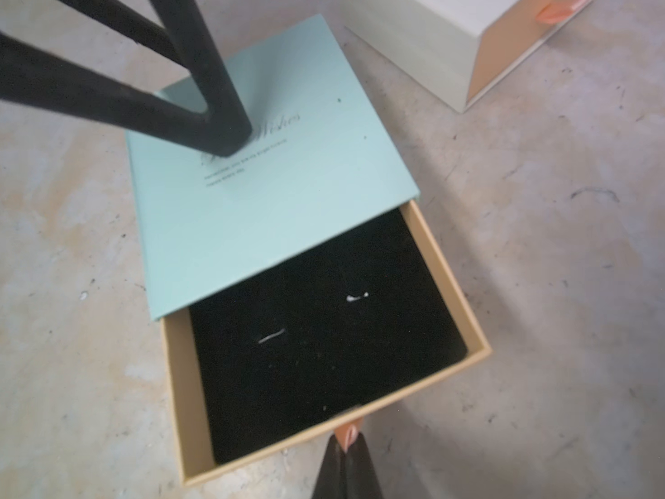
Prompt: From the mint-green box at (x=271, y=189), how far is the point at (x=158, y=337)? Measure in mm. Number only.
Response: 82

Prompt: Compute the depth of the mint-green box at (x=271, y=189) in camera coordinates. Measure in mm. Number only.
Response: 106

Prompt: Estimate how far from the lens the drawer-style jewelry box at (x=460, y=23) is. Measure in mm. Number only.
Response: 115

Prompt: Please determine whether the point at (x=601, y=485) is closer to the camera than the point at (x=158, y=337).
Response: yes

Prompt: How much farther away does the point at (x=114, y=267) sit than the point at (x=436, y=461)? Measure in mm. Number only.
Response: 58

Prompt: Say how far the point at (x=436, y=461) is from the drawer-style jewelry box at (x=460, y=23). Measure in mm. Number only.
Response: 145

